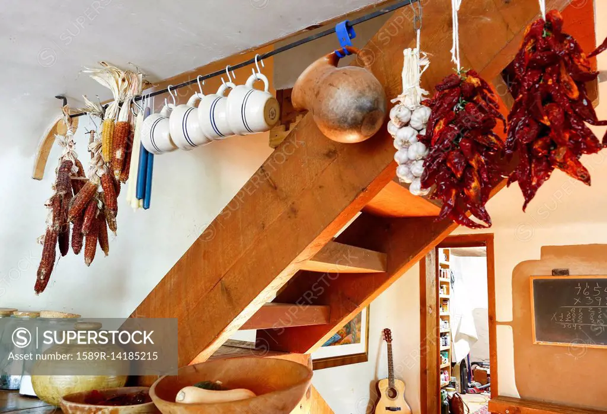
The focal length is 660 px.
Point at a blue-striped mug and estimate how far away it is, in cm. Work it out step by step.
Location: (252, 107)
Endpoints: (245, 134), (261, 73)
Apparent size = sqrt((261 - 245)^2 + (134 - 73)^2) = 63 px
True size ≈ 12.3 cm
Depth = focal length * true size / apparent size = 660 * 12.3 / 63 = 128.9 cm
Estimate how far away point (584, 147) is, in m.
0.890
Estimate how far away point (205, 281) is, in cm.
132.0
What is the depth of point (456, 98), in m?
0.958
